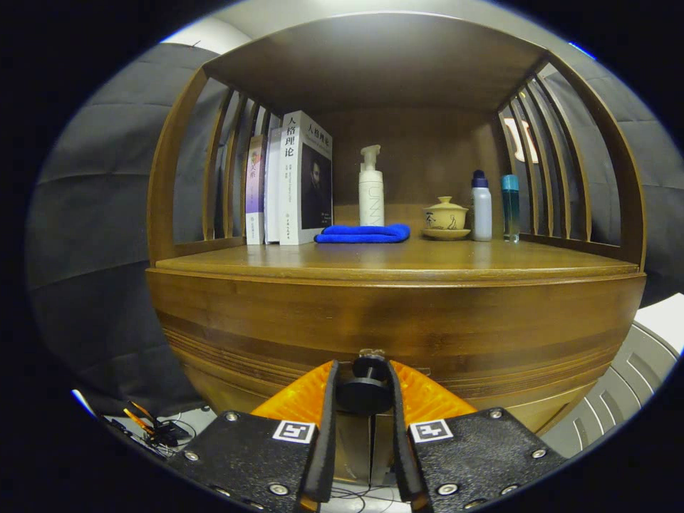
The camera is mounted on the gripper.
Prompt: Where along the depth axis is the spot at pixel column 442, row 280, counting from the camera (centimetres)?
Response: 13 centimetres

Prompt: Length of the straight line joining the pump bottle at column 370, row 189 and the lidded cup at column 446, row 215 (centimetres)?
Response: 14 centimetres

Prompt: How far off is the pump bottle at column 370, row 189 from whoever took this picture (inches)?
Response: 15 inches

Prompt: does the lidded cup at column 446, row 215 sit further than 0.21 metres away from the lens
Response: Yes

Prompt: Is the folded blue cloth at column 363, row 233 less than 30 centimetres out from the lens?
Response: No

